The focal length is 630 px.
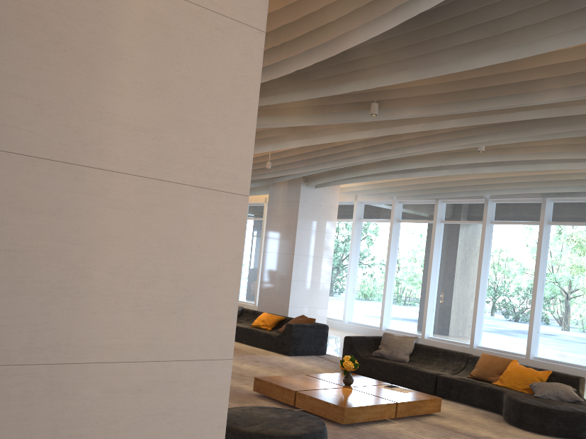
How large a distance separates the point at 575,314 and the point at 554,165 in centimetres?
391

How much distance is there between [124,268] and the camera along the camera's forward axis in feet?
6.92

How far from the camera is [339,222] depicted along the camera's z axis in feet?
58.1

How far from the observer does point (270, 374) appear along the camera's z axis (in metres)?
8.93

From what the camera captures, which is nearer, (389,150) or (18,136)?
(18,136)

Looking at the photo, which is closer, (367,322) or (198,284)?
(198,284)

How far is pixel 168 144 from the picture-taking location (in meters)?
2.21

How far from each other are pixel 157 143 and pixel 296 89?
5.25 meters

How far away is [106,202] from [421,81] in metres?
5.56

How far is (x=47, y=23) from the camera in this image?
197 centimetres

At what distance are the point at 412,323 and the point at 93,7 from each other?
550 inches

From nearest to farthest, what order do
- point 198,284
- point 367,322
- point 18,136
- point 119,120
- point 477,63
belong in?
point 18,136 < point 119,120 < point 198,284 < point 477,63 < point 367,322

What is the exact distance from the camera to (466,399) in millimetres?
7992

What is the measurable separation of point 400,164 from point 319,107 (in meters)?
3.49

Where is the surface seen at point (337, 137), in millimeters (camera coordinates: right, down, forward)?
(663, -1198, 9378)

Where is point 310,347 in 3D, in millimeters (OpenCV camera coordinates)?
(318, 2307, 11190)

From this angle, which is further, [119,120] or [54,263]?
[119,120]

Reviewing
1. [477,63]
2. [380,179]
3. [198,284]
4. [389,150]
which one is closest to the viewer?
[198,284]

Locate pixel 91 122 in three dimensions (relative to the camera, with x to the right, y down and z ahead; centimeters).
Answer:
(-63, -30, 205)

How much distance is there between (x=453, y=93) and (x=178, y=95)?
5262 mm

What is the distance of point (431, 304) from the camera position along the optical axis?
14688 mm

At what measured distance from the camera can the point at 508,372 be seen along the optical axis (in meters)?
8.00

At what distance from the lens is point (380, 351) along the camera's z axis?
9.66 m
